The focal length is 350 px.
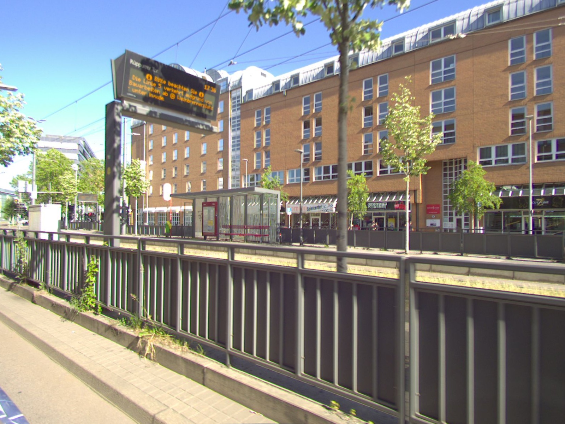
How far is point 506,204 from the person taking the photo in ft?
93.1

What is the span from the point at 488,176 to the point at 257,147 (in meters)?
28.5

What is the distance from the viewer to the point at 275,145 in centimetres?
4425

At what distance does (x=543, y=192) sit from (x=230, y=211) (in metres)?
23.7

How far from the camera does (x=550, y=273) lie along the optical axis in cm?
869

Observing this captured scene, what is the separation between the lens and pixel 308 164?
4104 centimetres

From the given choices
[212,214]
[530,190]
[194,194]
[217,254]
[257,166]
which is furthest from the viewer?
[194,194]

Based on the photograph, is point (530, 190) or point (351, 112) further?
point (530, 190)

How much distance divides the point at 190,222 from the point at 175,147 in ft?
41.9

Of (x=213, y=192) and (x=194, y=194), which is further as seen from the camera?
(x=194, y=194)

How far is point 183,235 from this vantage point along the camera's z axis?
2381 cm

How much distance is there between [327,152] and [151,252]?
2695 cm

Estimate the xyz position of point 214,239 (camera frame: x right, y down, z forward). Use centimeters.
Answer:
(-418, 167, 2152)

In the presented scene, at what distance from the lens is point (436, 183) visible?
110ft

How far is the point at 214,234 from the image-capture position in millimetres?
21058

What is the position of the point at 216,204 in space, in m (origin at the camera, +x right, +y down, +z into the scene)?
(-4.03, -0.47, 21.12)

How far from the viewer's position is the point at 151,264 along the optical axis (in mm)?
11421

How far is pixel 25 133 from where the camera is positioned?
408 inches

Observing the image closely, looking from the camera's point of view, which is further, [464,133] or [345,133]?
[464,133]

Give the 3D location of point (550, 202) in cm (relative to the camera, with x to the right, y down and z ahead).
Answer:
(1956, -64, 2673)

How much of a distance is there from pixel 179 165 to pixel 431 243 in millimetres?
50065

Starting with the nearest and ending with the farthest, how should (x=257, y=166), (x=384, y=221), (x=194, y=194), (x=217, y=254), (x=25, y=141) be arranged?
(x=25, y=141), (x=217, y=254), (x=384, y=221), (x=257, y=166), (x=194, y=194)

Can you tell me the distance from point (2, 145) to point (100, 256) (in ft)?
18.2
